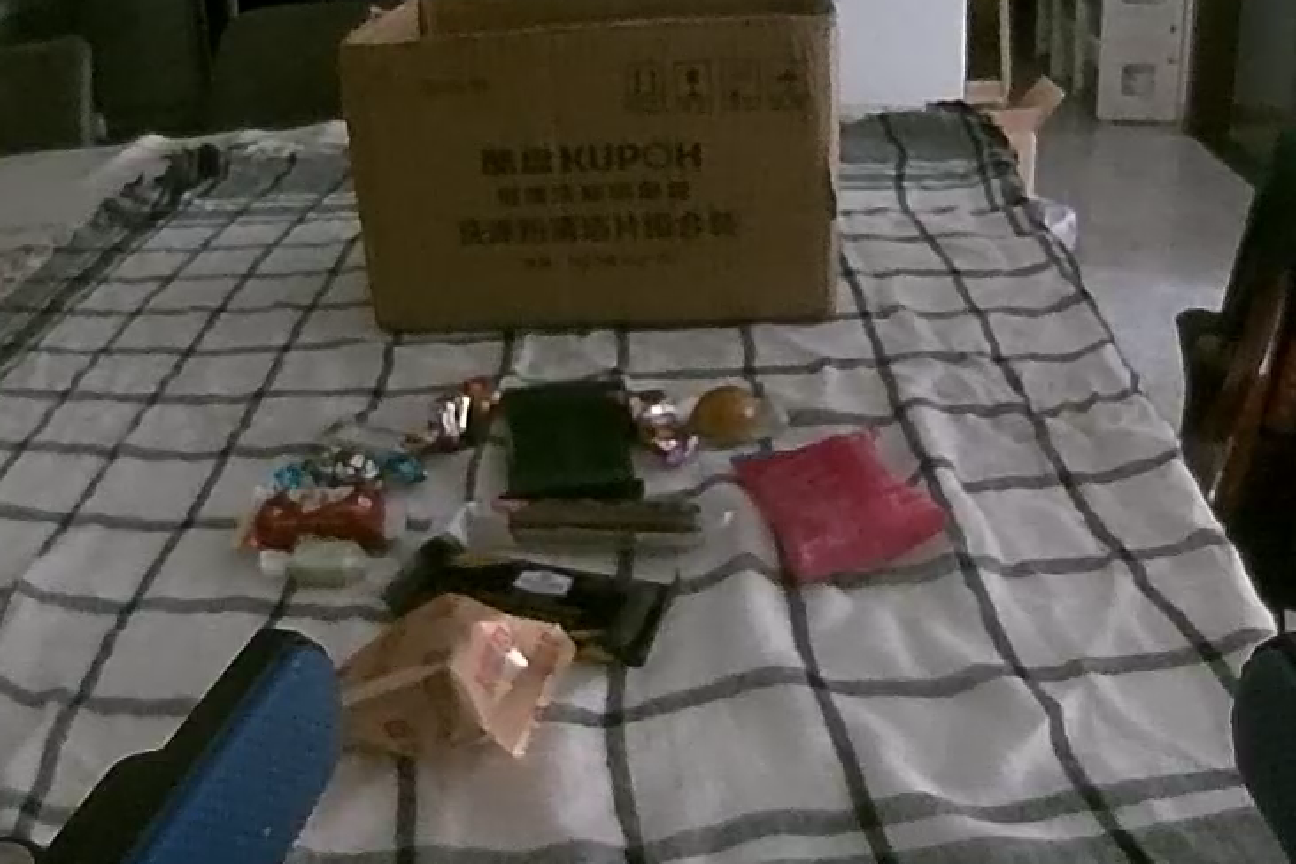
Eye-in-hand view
[request] Judging by true size rather than image size, which is smaller: the cardboard box at (560,158) or the red packet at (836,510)?
[reply] red packet
[request] The red packet is fixed in place; which horizontal direction should the cardboard box at (560,158) be shifted to reach it?
[reply] right
[request] To get the cardboard box at (560,158) onto the red packet, is the required image direction down or up?
[reply] down
